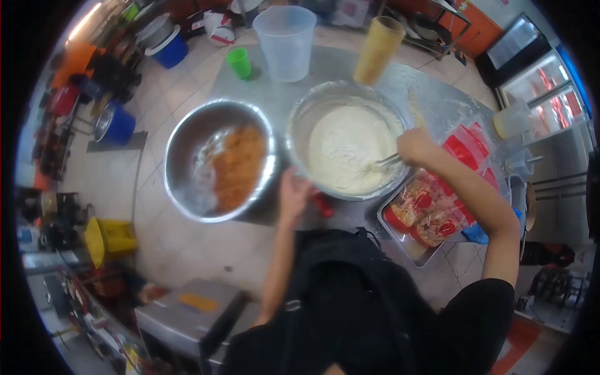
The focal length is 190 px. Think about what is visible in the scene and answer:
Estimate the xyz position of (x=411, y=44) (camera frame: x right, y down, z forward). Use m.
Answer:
(1.210, -1.797, 1.506)

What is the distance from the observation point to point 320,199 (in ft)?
1.919

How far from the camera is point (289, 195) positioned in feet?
1.540

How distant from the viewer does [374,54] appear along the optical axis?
18.87 inches

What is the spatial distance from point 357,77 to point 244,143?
1.594ft

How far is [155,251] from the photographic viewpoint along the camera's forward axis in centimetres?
153.2

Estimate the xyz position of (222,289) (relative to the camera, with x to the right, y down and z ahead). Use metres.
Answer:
(-0.572, 0.621, 1.063)

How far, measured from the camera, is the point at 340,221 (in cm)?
63.6

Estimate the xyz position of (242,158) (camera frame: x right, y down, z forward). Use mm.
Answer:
(-219, -120, 596)

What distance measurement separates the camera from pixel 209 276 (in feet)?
4.624

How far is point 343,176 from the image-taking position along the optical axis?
1.986ft

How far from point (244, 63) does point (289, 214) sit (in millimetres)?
576

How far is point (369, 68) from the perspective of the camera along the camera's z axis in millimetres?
554

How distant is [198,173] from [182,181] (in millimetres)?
80

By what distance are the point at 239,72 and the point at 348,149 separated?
1.688 ft

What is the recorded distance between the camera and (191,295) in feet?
2.872

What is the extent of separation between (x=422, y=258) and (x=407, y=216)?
250mm
